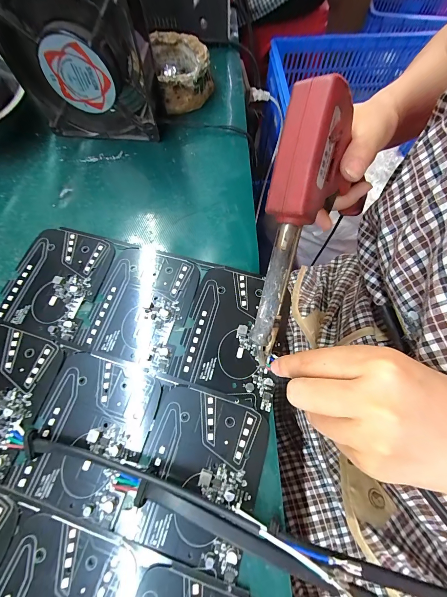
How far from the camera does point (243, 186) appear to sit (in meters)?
0.270

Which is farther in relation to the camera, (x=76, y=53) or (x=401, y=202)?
(x=76, y=53)

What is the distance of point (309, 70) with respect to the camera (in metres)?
1.048

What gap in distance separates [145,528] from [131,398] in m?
0.077

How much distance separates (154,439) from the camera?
18.3cm

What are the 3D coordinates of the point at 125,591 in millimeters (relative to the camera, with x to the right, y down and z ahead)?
(-57, 169, 155)

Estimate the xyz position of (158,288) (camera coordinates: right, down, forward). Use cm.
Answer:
(-5.4, -0.8, 22.5)

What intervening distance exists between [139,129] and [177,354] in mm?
237

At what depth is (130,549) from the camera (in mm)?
162

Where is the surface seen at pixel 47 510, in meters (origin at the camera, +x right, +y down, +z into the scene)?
(-0.111, 0.134, 0.169)

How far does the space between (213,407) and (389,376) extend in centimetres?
11.3

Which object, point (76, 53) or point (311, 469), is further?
point (311, 469)

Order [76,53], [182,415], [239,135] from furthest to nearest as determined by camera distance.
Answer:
1. [239,135]
2. [76,53]
3. [182,415]

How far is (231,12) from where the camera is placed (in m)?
0.357

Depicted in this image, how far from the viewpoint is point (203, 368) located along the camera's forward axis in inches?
7.90

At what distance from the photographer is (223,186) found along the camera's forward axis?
10.64 inches

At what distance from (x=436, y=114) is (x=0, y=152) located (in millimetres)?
390

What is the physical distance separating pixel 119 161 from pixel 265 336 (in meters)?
0.244

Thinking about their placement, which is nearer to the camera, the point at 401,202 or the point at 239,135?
the point at 401,202

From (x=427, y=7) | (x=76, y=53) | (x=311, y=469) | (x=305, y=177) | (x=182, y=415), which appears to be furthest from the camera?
(x=427, y=7)

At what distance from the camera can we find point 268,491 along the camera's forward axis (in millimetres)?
174

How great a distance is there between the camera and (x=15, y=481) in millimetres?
175

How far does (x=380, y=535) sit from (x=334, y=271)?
0.273 metres
